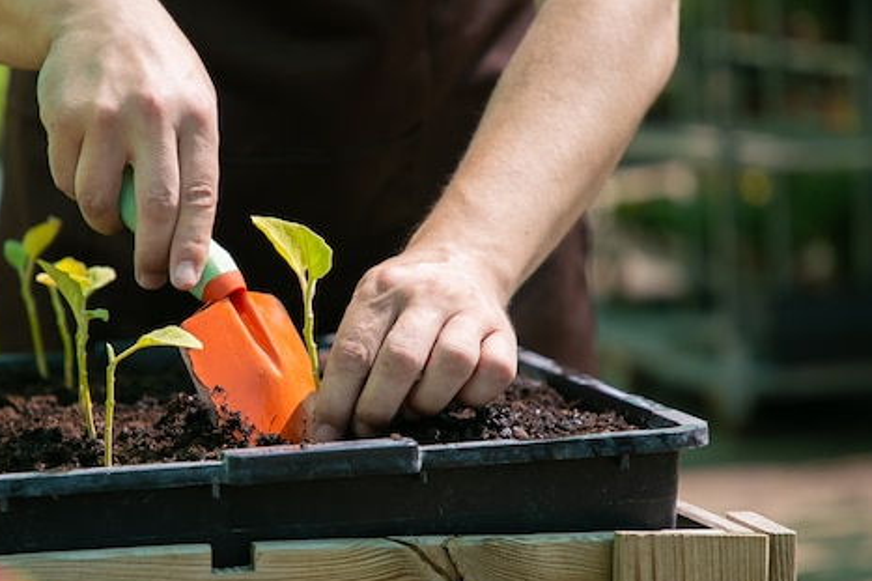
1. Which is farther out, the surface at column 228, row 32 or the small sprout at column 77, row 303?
the surface at column 228, row 32
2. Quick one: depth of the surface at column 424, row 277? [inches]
about 49.5 in
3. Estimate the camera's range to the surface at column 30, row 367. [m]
about 1.516 m
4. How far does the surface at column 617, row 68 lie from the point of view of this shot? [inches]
about 55.2 in
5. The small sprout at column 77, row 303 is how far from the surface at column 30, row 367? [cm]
about 21.1 cm
